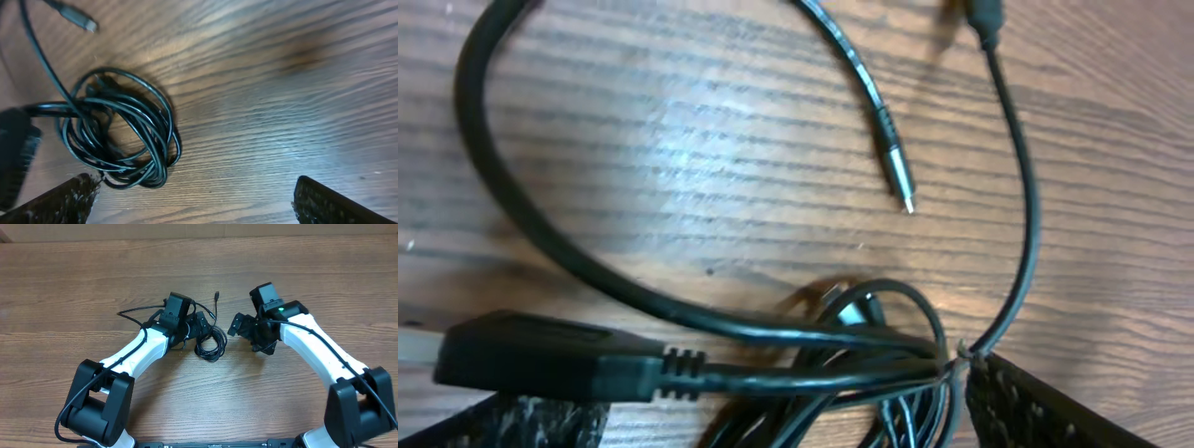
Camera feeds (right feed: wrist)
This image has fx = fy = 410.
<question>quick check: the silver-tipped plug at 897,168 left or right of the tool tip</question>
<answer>right</answer>
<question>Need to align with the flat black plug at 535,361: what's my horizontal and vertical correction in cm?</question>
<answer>4.6 cm to the left, 1.9 cm up</answer>
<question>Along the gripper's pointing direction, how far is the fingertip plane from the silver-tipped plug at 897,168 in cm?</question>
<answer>8.4 cm</answer>
